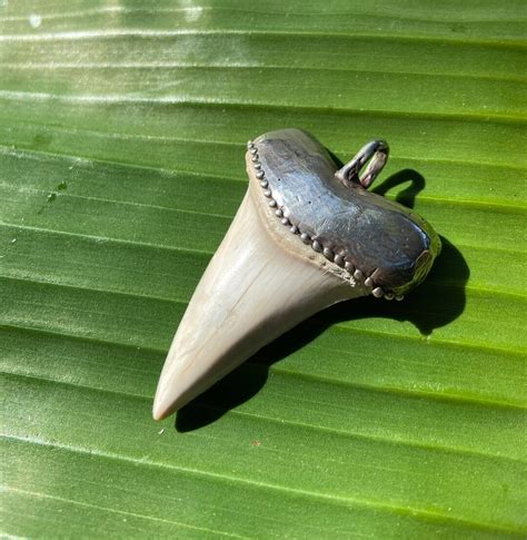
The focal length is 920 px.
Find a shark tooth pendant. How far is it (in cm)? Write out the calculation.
Position in the image: (294, 258)
Endpoints: (153, 403), (387, 156)
Apparent size = √((387 - 153)² + (403 - 156)²) = 340 px
Actual size ≈ 5.0 cm
Depth = focal length × actual size / apparent size = 920 × 5.0 / 340 = 13.5 cm
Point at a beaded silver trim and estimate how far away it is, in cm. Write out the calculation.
Position in the image: (308, 236)
Endpoints: (247, 143), (397, 300)
Apparent size = √((397 - 247)² + (300 - 143)²) = 217 px
Actual size ≈ 3.1 cm
Depth = focal length × actual size / apparent size = 920 × 3.1 / 217 = 13.1 cm
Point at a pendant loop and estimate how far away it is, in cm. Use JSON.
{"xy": [360, 160], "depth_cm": 13.6}
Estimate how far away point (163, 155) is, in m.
0.152
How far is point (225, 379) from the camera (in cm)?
13.9
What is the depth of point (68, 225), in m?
0.150
